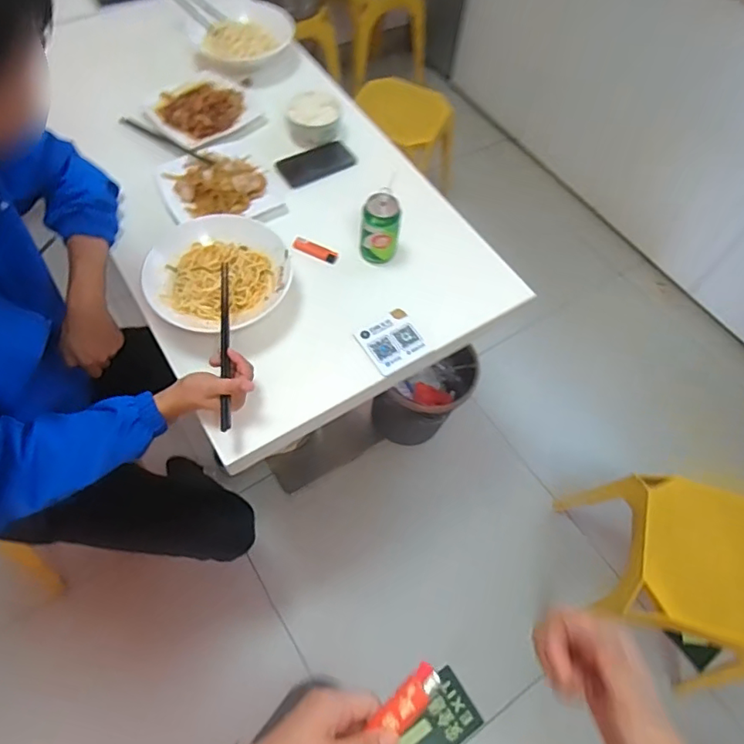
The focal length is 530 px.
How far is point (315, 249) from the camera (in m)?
0.935
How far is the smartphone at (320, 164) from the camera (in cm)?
106.1
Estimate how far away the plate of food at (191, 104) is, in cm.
110.0
